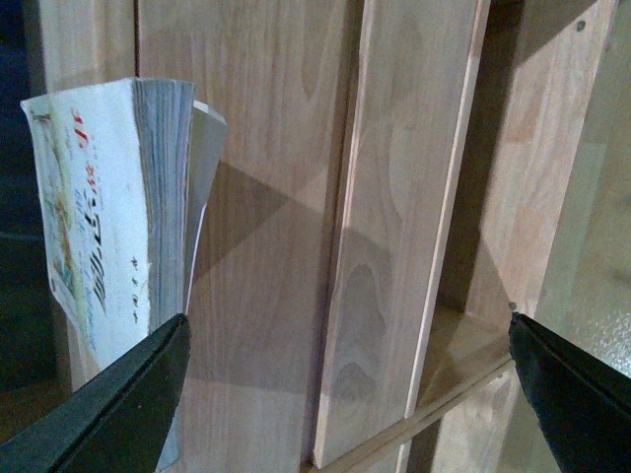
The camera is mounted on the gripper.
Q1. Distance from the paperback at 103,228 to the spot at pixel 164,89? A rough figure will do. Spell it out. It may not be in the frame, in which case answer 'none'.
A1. three inches

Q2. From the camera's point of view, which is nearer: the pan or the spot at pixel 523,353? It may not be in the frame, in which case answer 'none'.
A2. none

